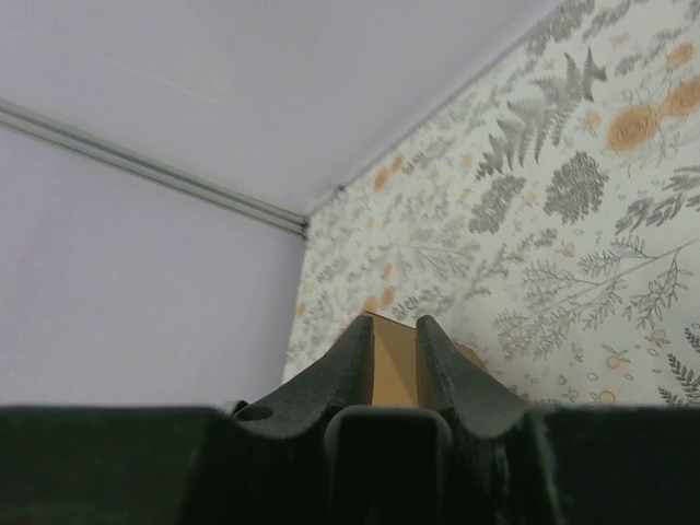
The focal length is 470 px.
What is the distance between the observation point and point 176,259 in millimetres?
846

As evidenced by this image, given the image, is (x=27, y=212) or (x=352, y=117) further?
(x=27, y=212)

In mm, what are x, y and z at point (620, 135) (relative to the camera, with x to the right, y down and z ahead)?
(207, -98, 343)

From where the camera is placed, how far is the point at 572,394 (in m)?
0.311

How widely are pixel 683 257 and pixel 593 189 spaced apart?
0.095 metres

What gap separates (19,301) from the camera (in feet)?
2.364

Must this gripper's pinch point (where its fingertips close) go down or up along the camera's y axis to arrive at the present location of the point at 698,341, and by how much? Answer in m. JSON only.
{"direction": "down", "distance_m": 0.026}

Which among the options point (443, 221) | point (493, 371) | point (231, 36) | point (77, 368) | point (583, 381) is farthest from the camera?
point (77, 368)

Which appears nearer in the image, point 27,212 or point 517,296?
point 517,296

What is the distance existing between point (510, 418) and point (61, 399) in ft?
2.595

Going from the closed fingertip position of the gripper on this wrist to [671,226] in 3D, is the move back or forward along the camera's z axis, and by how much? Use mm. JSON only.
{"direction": "forward", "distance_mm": 137}

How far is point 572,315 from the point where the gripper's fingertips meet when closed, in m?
0.236

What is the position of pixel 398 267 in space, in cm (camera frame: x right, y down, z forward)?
(6.0, 0.6, 56.8)

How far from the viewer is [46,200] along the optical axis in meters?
0.776

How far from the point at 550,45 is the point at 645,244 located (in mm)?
253

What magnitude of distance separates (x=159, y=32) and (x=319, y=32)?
20.0cm

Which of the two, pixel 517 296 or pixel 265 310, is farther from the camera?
pixel 265 310

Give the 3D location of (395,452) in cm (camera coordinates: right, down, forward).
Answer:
(0.7, 2.8, 6.9)

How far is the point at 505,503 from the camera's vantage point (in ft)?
0.142

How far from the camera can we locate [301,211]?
0.942 meters

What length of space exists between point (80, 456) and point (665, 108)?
393 mm

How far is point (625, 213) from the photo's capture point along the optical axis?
319 mm

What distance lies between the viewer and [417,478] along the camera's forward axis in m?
0.069

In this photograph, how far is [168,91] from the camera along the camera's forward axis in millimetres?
689

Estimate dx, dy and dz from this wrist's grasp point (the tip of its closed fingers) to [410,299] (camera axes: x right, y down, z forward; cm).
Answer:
(5.4, 2.1, 37.3)

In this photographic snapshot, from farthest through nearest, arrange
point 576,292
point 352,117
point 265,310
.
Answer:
point 265,310 → point 352,117 → point 576,292

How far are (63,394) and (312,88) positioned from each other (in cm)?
55.8
